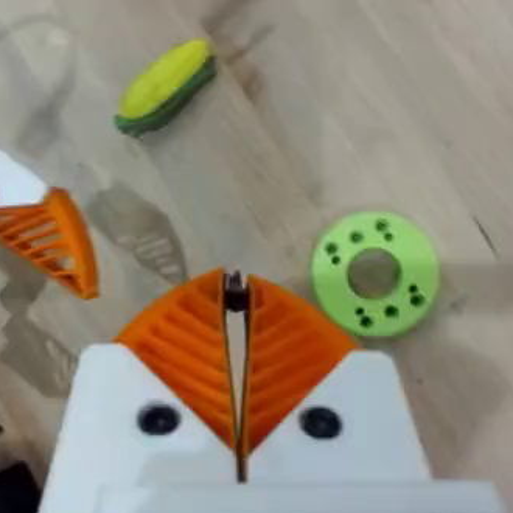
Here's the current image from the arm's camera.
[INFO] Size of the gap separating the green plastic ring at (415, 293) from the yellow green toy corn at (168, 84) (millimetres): 145mm
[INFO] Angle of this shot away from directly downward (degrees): 8 degrees
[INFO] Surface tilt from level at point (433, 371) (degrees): 0 degrees
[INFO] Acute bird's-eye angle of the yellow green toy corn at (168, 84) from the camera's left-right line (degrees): 44 degrees
